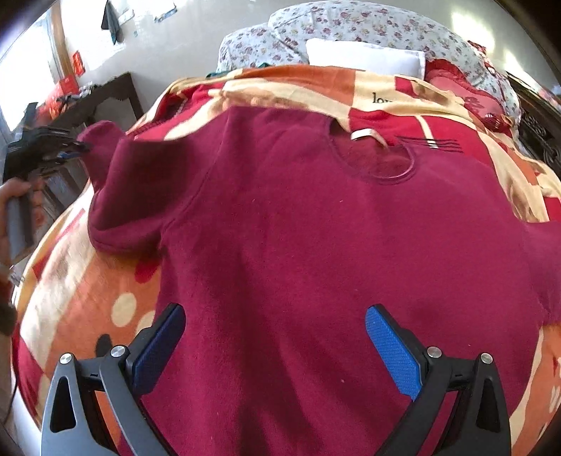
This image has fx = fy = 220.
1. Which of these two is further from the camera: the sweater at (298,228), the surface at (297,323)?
the sweater at (298,228)
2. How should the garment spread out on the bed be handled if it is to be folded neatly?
Grasp the fabric gently by its edges and smooth out the wrinkles before folding.
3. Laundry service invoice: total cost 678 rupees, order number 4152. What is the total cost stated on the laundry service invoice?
The total cost stated on the invoice is 678 rupees.
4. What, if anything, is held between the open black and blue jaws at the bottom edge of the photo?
Nothing appears to be held.
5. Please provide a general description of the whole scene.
A dark red long-sleeved top is spread out on a bed covered with a boldly patterned cloth in red, cream and orange. Black and blue gripper jaws extend over it from the bottom edge, while a hand at the left edge holds a similar device near one sleeve. Pillows and a pale floral fabric are visible in the background.
